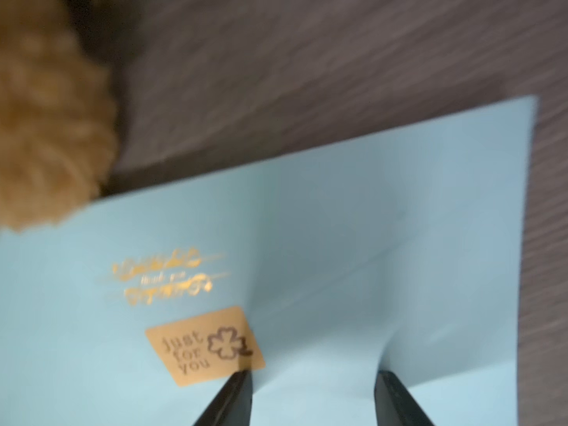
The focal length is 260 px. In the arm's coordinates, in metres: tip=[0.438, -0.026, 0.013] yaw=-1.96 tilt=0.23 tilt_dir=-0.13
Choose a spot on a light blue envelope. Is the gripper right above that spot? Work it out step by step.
Light blue envelope: at (320, 262)
Where the gripper would land: (322, 379)
Offset right in the image ≈ -0.001 m
Offset up in the image ≈ 0.044 m
Image right, in the arm's axes = (cos(yaw), sin(yaw)) = (cos(-1.96), sin(-1.96)) = (-0.379, -0.925)
Image up, in the arm's axes = (-sin(yaw), cos(yaw)) = (0.925, -0.379)
Move = offset right × image right + offset up × image up = -0.001 × (-0.379, -0.925) + 0.044 × (0.925, -0.379) = (0.041, -0.016) m
Target = tip + move = (0.438, -0.026) + (0.041, -0.016) = (0.479, -0.042) m
Distance to move = √(0.041² + (-0.016)²) = 0.044 m
Lined up (within 0.02 m)? 0.044 ≥ 0.02, so no
